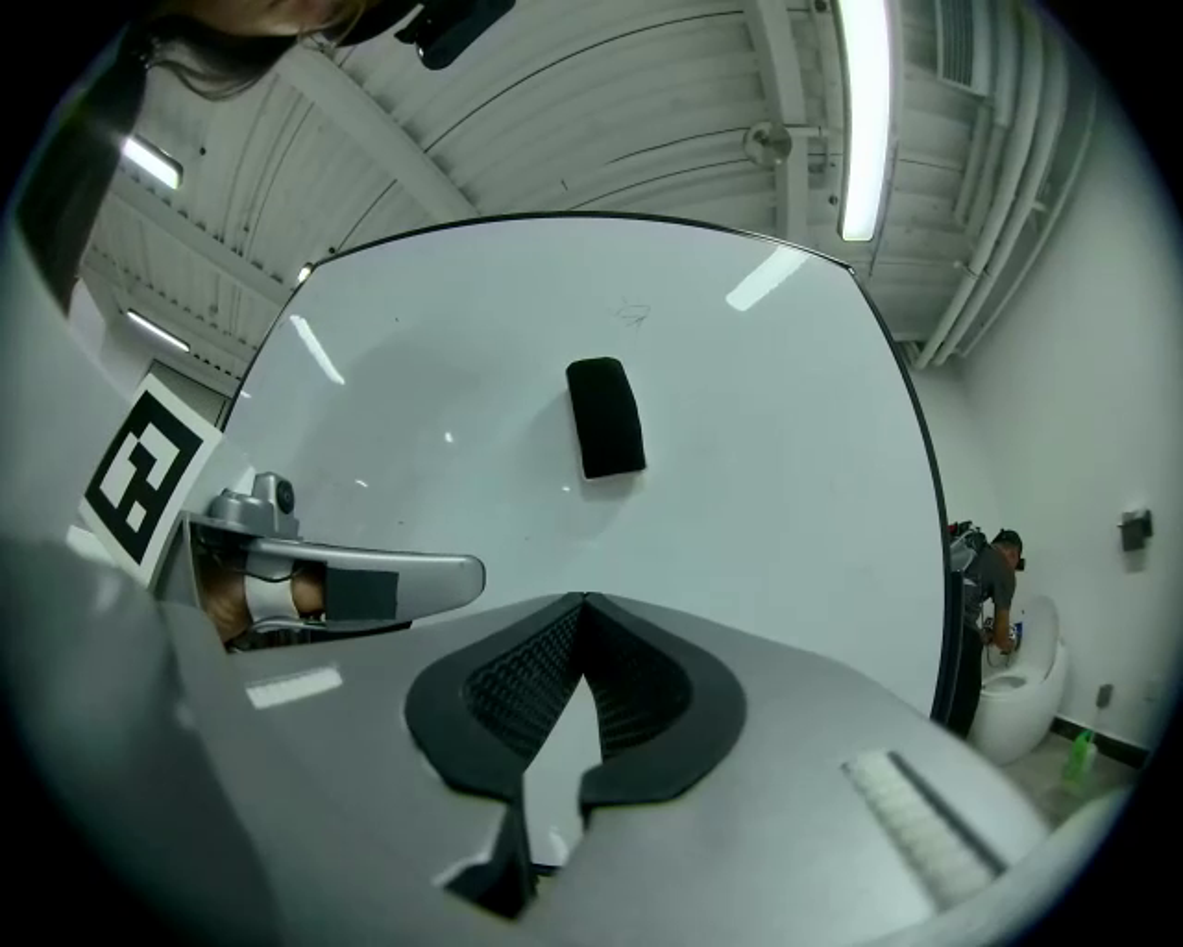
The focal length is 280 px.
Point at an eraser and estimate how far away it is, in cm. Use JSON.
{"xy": [605, 417], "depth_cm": 23.7}
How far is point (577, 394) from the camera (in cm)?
23.9
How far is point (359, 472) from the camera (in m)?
0.24
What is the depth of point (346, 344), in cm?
29.1
